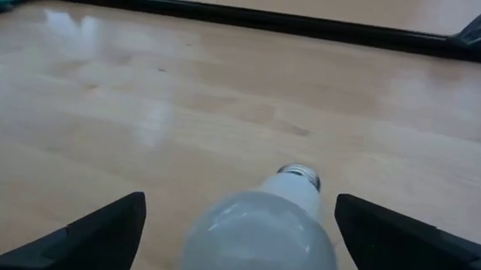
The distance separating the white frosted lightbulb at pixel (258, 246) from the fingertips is 3cm.
